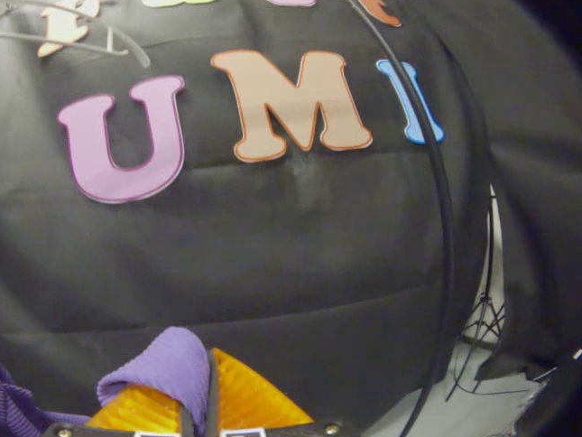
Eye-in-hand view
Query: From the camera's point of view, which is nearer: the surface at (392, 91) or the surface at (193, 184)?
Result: the surface at (193, 184)
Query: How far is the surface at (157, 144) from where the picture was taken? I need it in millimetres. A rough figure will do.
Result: around 527 mm
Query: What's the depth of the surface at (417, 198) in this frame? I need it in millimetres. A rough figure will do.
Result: around 698 mm
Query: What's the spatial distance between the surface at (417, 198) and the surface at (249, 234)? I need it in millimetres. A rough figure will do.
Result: around 443 mm
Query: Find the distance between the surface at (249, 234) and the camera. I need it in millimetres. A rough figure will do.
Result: around 574 mm
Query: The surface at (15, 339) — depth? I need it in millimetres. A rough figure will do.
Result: around 364 mm
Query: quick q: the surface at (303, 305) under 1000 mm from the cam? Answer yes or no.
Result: yes
